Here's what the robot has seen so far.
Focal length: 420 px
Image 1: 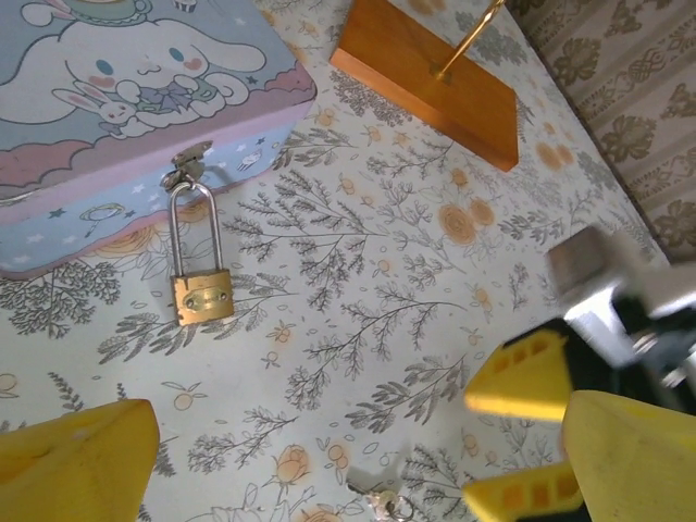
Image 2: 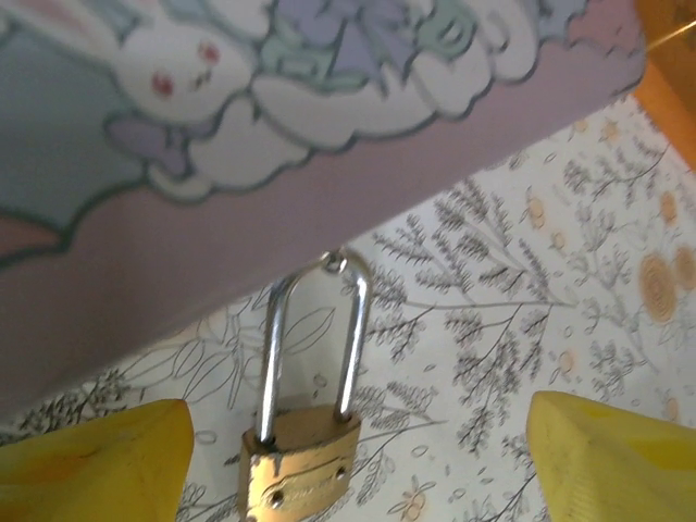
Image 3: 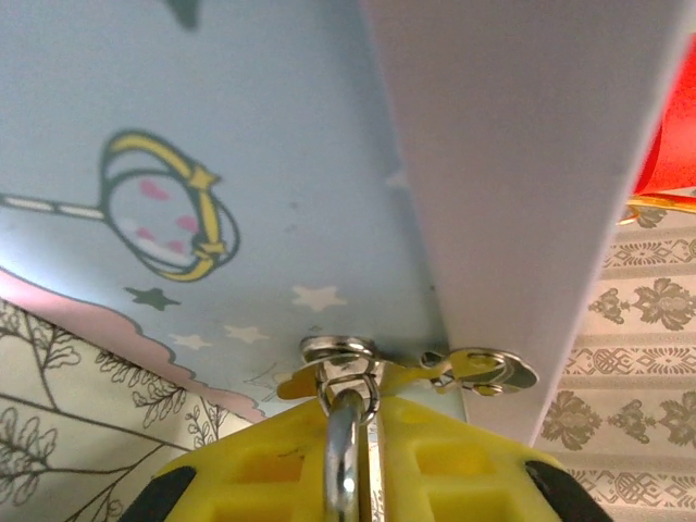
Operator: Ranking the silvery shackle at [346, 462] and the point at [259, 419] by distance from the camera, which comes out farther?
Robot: point at [259, 419]
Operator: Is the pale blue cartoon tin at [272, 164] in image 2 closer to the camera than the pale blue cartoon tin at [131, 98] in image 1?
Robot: yes
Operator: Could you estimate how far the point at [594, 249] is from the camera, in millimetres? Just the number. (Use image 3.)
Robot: 52
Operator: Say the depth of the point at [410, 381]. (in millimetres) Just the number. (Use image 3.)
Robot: 86
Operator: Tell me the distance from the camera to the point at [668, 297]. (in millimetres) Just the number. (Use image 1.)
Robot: 139
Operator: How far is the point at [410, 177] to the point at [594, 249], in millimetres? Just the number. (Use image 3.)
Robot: 26
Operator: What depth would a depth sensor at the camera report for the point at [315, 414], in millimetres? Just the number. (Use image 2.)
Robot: 108
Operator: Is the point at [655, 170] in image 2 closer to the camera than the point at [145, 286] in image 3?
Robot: no
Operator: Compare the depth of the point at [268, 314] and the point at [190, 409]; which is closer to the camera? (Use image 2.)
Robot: point at [268, 314]
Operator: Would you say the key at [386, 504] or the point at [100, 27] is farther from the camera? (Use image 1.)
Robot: key at [386, 504]
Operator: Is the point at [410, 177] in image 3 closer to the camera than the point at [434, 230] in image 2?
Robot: yes
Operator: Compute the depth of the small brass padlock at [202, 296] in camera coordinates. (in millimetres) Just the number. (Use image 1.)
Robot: 218
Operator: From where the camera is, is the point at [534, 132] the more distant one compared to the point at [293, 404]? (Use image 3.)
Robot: no
